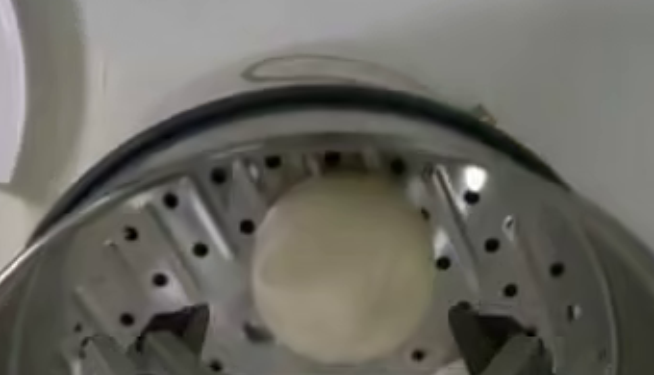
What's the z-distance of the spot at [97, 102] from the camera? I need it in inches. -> around 15.2 in
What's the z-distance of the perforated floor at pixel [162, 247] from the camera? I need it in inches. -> around 10.6 in
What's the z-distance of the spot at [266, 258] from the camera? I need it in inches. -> around 9.6 in
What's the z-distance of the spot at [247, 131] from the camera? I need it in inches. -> around 8.2 in
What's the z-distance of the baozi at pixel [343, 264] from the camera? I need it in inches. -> around 9.1 in
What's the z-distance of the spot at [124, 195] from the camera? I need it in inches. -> around 7.3 in
